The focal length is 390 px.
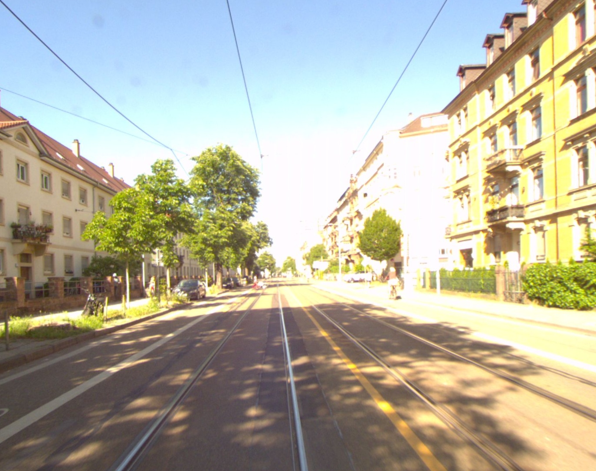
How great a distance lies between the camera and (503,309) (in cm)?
1500

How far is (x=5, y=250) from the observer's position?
22.4 metres

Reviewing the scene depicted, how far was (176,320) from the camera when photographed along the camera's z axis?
15.2 meters

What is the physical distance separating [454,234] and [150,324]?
29.1 m

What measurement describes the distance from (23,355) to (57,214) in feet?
79.1

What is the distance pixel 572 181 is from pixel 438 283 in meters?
8.35

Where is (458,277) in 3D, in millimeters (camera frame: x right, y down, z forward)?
(8890, 2487, 22834)

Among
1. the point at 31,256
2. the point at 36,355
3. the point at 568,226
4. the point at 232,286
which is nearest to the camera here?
the point at 36,355

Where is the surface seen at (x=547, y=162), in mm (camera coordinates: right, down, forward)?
(14188, -4009, 24591)

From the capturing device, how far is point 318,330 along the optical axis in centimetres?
1105

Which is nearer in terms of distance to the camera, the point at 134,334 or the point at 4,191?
the point at 134,334

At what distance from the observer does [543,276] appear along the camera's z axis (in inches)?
583

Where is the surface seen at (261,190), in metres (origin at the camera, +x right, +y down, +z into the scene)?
(-4.01, -4.54, 41.91)

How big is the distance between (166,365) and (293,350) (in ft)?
8.70

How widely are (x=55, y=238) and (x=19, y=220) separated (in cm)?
398

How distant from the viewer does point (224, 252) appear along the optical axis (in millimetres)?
40800

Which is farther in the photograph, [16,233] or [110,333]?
[16,233]

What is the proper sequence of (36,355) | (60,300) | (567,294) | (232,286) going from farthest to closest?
1. (232,286)
2. (60,300)
3. (567,294)
4. (36,355)

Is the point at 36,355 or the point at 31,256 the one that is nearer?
the point at 36,355

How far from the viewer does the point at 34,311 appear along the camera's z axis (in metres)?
15.5

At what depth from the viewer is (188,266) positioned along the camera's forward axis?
233ft

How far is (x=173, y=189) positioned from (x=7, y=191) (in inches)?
423

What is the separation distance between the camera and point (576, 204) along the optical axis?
71.9ft
